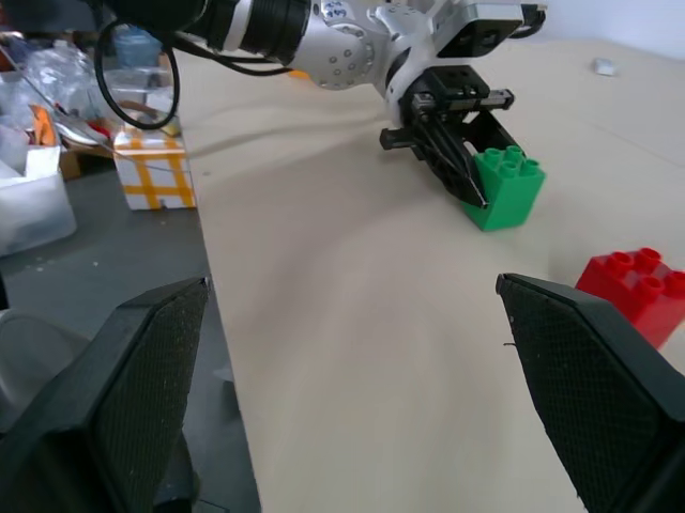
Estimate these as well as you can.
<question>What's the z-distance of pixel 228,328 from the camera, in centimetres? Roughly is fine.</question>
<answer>Roughly 20 centimetres</answer>
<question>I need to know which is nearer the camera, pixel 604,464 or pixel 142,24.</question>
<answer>Pixel 604,464</answer>
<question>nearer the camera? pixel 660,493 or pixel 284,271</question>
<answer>Pixel 660,493</answer>
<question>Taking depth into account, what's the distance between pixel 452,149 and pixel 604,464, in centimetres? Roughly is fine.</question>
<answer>Roughly 23 centimetres</answer>
